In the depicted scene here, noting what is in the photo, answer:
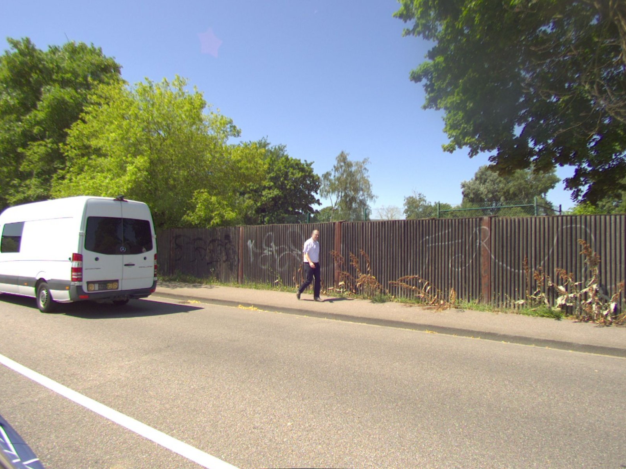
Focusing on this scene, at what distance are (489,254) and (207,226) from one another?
9.55 m

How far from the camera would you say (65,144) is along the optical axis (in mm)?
18876

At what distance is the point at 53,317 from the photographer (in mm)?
8289

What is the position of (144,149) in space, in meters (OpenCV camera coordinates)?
(-5.95, -2.94, 13.73)

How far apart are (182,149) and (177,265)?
26.9 ft

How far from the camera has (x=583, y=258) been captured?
8.00 metres

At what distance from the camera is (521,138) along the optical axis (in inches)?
604

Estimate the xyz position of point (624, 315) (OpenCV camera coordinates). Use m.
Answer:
(5.83, 1.47, 7.38)

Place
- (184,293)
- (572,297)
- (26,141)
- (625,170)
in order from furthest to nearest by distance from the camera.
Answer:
(26,141), (625,170), (184,293), (572,297)

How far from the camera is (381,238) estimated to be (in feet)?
34.4

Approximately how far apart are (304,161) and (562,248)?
6107 centimetres

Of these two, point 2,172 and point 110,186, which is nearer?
point 110,186

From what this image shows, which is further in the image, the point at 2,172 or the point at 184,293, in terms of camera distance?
the point at 2,172

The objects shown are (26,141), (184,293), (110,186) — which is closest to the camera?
(184,293)

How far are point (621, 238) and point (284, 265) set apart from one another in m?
8.43

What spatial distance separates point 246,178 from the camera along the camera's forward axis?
18071 millimetres

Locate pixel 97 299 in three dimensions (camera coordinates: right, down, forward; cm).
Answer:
(-417, 123, 751)

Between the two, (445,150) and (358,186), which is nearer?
(445,150)

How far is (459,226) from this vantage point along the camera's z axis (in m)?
9.33

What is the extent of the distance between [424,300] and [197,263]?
9.02 metres

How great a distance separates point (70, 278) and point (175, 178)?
26.1 feet

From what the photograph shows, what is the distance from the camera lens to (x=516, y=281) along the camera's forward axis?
28.2 feet

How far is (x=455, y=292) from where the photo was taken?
837cm
